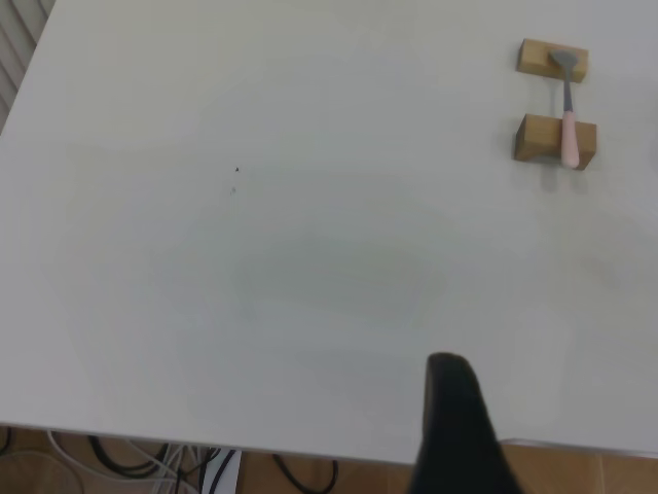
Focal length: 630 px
Operator: Which has the larger distance to the camera, the point at (172, 464) or the point at (63, 47)?
Robot: the point at (172, 464)
Operator: How far is the point at (212, 113) from where the picture was taken? Report lengths in mm.
Robot: 576 mm
Operator: quick check: the point at (443, 478) or the point at (552, 396) closer to cam?
Robot: the point at (443, 478)
Operator: Work out how far the point at (505, 164) is from the camera's viewpoint. Report lengths in mm.
Robot: 558 mm
Operator: So how far is the point at (505, 164) from the point at (74, 152)? Report lengths in mm.
Robot: 378 mm
